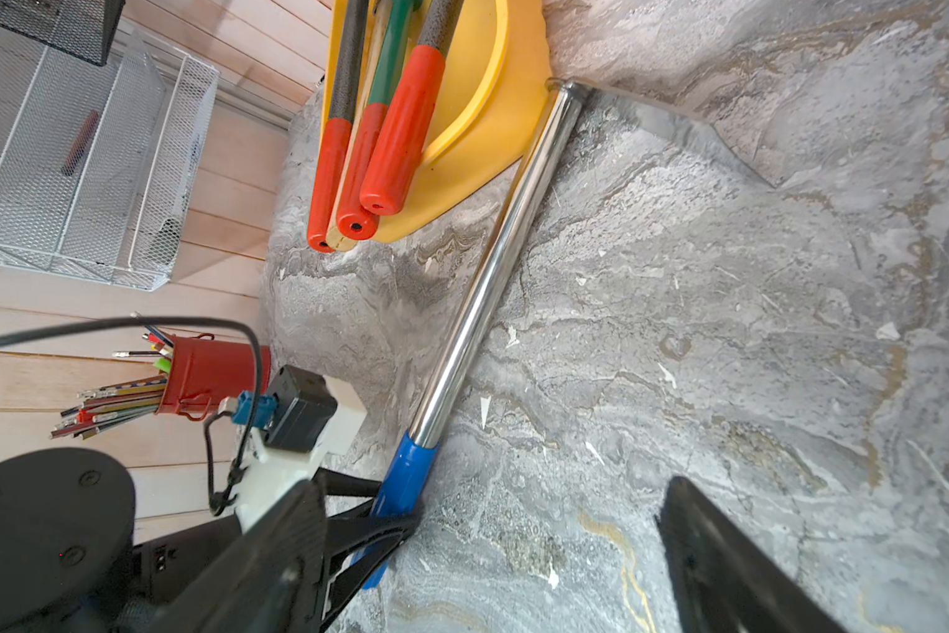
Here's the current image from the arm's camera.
[request] How far is the blue-handled steel rod seen at (407, 474) from the end of the gripper fingers (mm)? A rough figure will do. Number only.
[reply] 225
